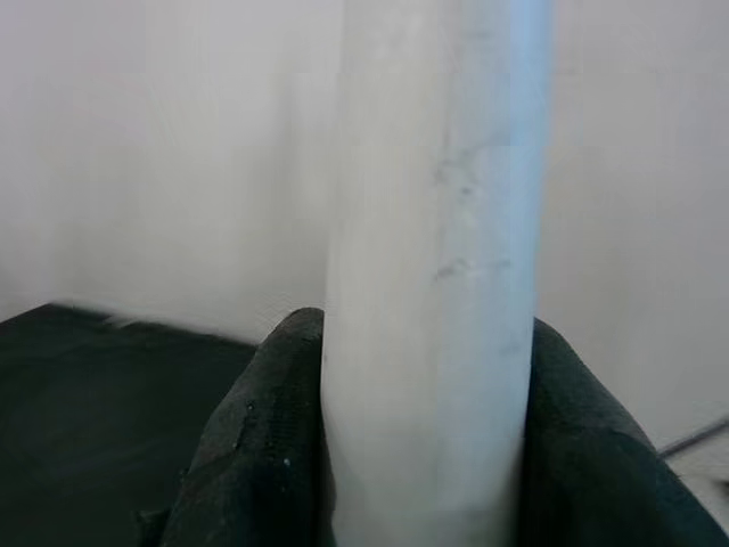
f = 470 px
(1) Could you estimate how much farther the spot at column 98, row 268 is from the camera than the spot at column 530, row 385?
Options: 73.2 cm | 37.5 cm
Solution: 73.2 cm
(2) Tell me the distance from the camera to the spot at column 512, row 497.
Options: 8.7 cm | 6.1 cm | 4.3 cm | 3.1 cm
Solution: 6.1 cm
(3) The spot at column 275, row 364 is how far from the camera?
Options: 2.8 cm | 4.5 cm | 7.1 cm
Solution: 7.1 cm
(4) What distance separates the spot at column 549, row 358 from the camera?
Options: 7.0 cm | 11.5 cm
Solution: 7.0 cm
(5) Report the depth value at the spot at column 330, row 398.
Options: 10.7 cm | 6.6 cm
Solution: 6.6 cm
